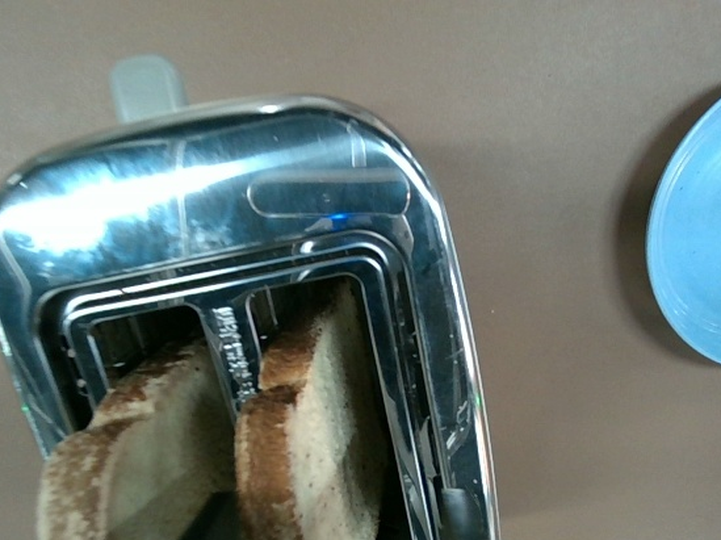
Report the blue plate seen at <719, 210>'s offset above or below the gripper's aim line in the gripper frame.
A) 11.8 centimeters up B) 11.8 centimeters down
A)
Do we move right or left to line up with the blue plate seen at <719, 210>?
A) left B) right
B)
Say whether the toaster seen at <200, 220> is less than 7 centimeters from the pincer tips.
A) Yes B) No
B)
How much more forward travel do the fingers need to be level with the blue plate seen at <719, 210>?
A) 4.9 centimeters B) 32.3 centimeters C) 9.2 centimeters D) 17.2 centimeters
D)
